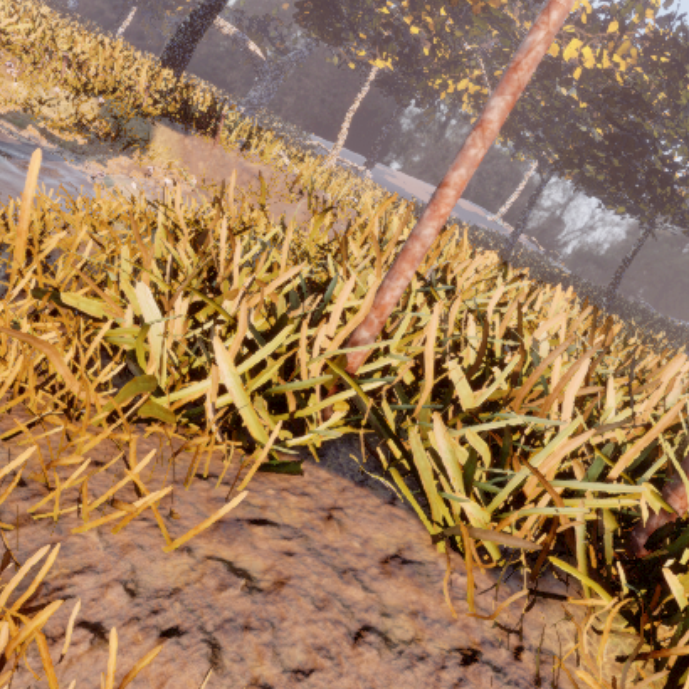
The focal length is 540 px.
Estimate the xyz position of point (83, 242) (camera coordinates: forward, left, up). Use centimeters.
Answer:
(493, 238, 95)

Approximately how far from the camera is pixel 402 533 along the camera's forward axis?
317 cm

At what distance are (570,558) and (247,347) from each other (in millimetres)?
2454

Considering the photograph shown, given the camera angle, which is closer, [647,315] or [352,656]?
[352,656]

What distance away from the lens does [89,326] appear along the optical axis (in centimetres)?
410

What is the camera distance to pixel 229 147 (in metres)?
14.6

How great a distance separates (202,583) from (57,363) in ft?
4.63

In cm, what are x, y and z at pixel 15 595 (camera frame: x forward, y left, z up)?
(204, 114, -86)

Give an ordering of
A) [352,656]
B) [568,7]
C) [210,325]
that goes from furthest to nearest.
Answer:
[210,325]
[568,7]
[352,656]

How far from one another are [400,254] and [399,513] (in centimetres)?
158

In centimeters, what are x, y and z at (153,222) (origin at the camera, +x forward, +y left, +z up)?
(561, 200, 130)

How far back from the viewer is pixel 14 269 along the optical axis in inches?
166

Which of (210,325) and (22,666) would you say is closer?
(22,666)

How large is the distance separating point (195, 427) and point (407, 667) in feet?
5.27

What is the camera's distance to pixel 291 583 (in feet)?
8.08

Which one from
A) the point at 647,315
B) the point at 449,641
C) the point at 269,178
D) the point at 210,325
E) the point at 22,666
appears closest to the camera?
the point at 22,666

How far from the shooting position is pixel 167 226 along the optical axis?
501 cm

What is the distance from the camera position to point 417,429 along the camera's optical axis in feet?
12.8

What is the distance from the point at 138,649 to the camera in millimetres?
1996

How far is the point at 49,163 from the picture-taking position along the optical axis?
1035 centimetres

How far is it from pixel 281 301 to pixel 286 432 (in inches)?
42.2

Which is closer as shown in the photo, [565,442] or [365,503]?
[565,442]

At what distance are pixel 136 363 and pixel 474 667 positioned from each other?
98.8 inches
